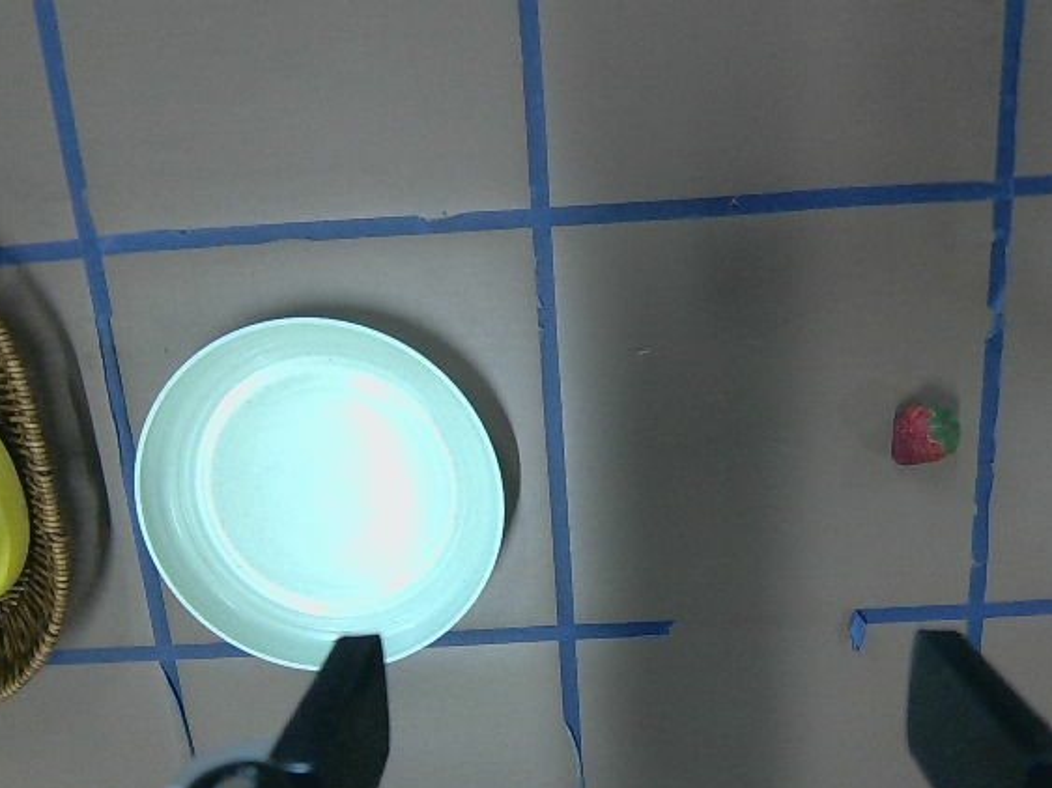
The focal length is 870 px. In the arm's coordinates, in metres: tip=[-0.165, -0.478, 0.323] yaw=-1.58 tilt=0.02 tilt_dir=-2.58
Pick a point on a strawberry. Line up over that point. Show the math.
Strawberry: at (924, 430)
Spot straight below the gripper: (610, 382)
Gap right in the picture ~ 0.160 m
Gap up in the picture ~ -0.024 m
Picture right, in the arm's axes = (cos(yaw), sin(yaw)) = (cos(-1.58), sin(-1.58)) = (-0.009, -1.000)
Picture up, in the arm's axes = (-sin(yaw), cos(yaw)) = (1.000, -0.009)
Move = gap right * picture right + gap up * picture up = 0.160 * (-0.009, -1.000) + (-0.024) * (1.000, -0.009) = (-0.025, -0.160) m
Goal = tip + move = (-0.165, -0.478) + (-0.025, -0.160) = (-0.190, -0.638) m
Length of the move = sqrt((-0.025)**2 + (-0.160)**2) = 0.162 m
Lined up before the move (within 0.02 m)? 0.162 >= 0.02, so no
